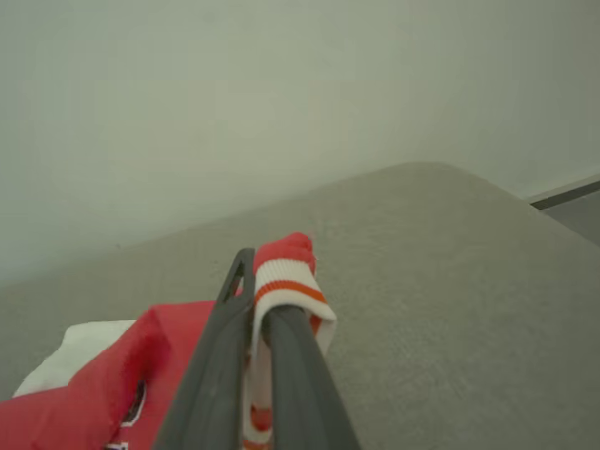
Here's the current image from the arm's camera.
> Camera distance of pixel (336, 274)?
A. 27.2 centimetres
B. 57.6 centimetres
A.
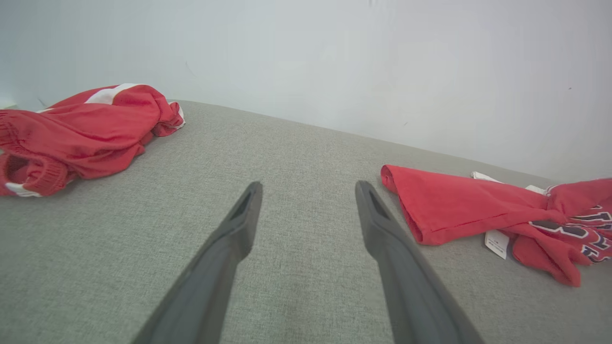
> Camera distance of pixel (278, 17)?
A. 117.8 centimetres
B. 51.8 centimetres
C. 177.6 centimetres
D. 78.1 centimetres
B.
